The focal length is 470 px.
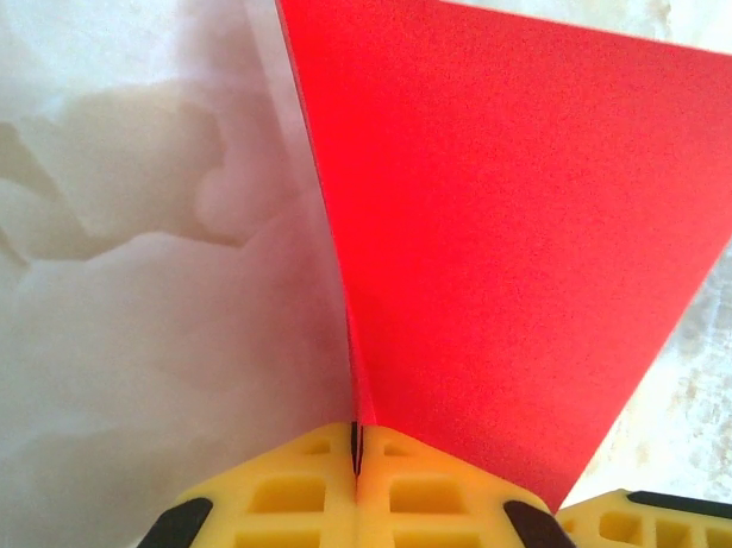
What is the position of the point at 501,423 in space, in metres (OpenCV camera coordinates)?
(0.031, 0.034, 0.106)

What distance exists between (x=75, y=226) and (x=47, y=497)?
4.4 cm

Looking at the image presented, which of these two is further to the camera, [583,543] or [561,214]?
[583,543]

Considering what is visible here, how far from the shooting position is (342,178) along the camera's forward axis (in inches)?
3.61

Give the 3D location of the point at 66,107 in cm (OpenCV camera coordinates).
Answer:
(-4.5, -2.5, 6.9)

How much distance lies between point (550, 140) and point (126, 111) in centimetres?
7.2

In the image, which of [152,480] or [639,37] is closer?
[152,480]

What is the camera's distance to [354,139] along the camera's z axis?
8.9cm

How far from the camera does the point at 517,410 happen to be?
10.4 centimetres

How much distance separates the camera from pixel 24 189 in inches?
2.62

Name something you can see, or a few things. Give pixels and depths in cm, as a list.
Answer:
- paper [505, 228]: 9.0 cm

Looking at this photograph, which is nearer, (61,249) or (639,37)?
(61,249)

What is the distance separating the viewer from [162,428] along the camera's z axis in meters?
0.08

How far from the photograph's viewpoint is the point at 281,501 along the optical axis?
72mm

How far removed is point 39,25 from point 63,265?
35 mm

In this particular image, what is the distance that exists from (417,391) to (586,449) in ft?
0.13

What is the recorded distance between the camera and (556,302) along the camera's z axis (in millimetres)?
94

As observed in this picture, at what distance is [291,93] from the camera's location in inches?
3.61
